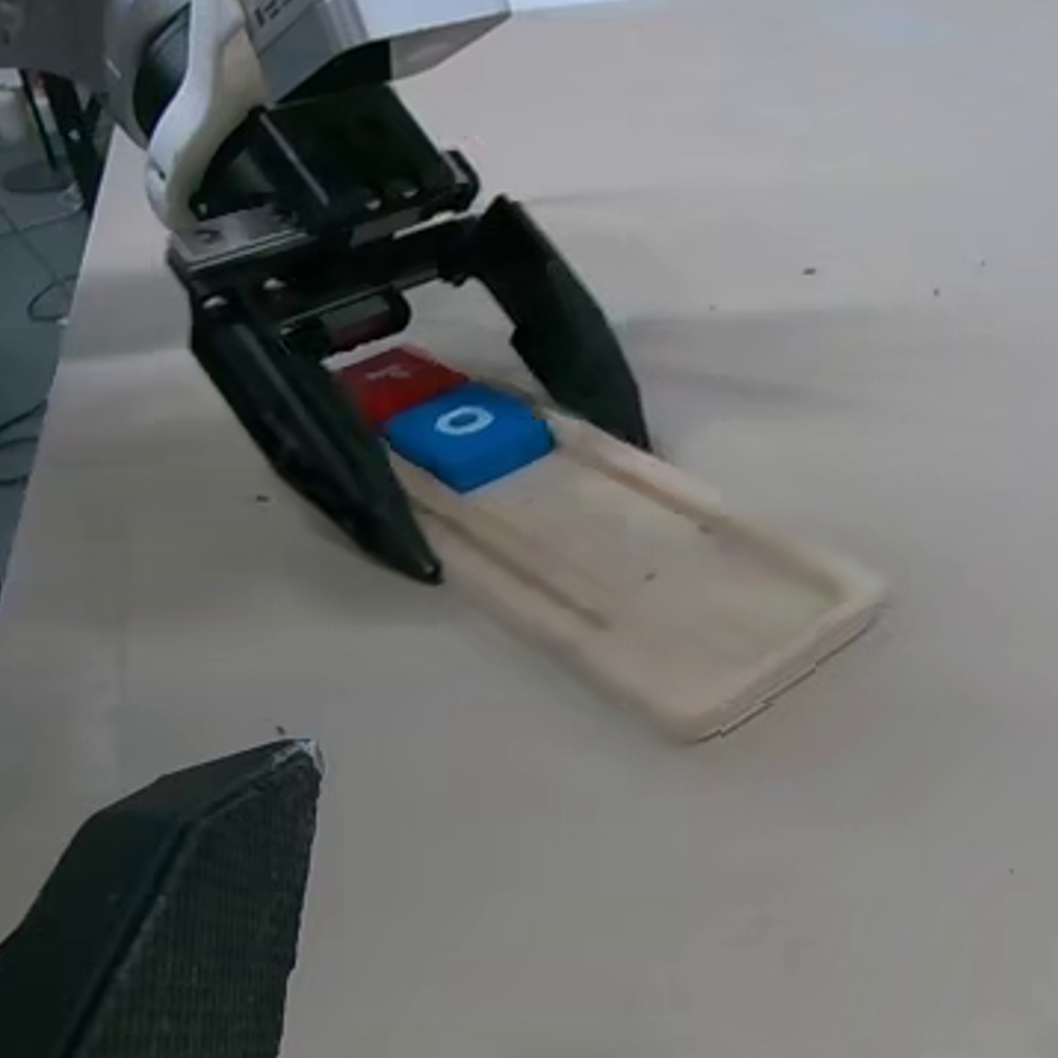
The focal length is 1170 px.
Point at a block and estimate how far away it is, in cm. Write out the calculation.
Location: (471, 435)
Opposite edges: (417, 462), (528, 407)
Span in pixels = sqrt((528 - 417)^2 + (462 - 407)^2) = 124 px
Real span: about 3.1 cm
Distance = focal length * real span / span in pixels = 1170 * 3.1 / 124 = 29.2 cm
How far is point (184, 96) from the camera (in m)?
0.25
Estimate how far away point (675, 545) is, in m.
0.25
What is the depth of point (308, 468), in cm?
25.3
